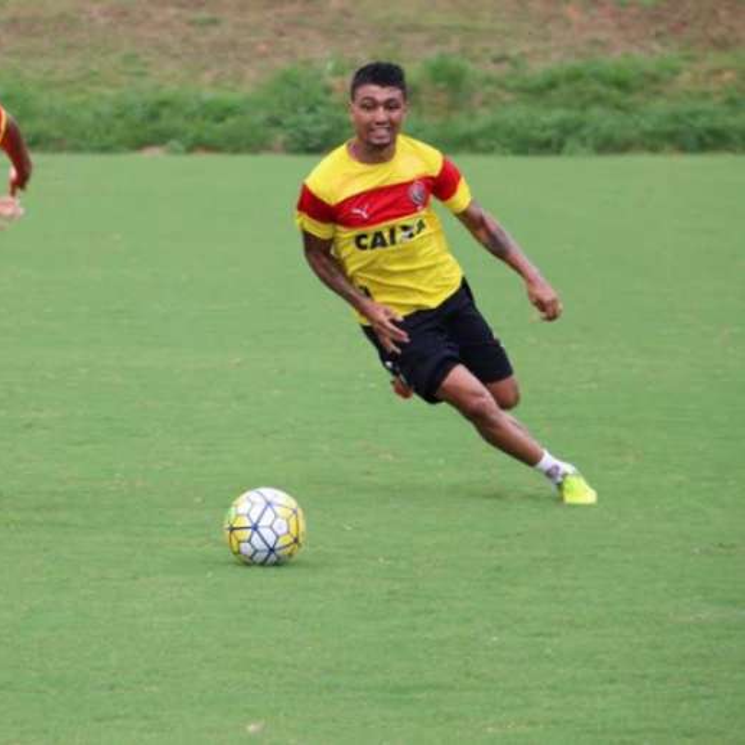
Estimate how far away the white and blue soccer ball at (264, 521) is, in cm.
1615.6
